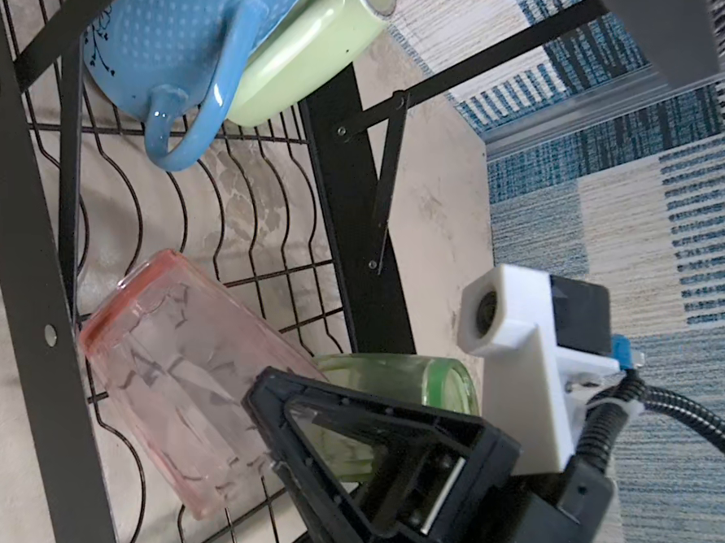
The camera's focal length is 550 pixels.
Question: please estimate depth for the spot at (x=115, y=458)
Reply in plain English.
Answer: 254 millimeters from the camera.

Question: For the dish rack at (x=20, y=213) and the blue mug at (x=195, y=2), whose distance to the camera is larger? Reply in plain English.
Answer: Probably the blue mug.

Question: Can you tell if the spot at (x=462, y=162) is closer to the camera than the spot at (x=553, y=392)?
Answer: No.

